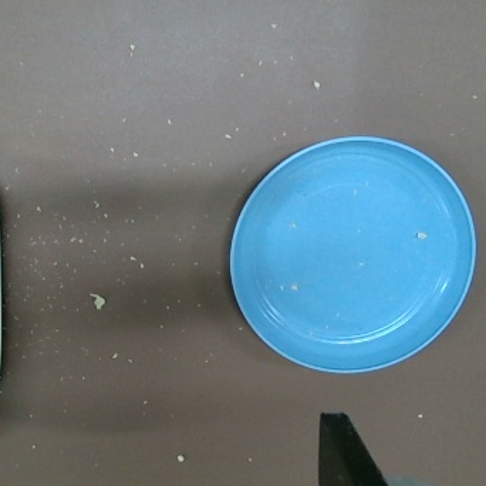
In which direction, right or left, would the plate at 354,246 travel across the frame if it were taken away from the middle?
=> right
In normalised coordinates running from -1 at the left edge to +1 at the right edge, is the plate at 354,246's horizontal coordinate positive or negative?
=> positive
